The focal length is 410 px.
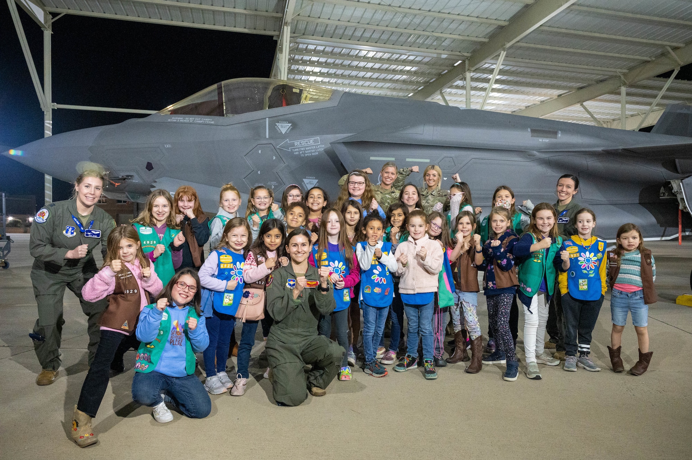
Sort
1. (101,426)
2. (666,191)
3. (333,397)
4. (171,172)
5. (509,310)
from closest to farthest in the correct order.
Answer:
(101,426), (333,397), (509,310), (171,172), (666,191)

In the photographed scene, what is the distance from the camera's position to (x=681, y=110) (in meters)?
9.69

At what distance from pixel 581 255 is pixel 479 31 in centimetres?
1261

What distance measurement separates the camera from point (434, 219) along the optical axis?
4023 mm

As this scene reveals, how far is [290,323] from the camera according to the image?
3305 mm

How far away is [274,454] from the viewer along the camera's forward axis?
2.34m

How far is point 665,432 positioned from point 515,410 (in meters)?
0.89

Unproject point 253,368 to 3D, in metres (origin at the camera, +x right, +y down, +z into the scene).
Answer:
(-0.87, 1.30, 3.87)

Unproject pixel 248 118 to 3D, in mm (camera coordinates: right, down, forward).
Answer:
(-1498, -1719, 6332)

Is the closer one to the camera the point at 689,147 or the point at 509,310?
the point at 509,310

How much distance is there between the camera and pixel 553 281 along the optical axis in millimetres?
4027

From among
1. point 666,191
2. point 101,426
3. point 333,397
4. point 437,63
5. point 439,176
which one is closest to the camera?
point 101,426

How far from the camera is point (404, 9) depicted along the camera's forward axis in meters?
12.3

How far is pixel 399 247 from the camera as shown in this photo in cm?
391

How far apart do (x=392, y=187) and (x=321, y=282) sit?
8.49 ft

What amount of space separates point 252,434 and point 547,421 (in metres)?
1.96

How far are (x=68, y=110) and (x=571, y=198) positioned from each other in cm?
2498

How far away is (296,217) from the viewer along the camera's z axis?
380 centimetres

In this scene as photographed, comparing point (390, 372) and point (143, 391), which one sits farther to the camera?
point (390, 372)

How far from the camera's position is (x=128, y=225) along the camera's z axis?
3168mm

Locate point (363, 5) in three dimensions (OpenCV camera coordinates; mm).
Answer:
(527, -6640, 12172)

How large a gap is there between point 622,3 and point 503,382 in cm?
1326

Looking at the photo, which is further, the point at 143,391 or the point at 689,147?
the point at 689,147
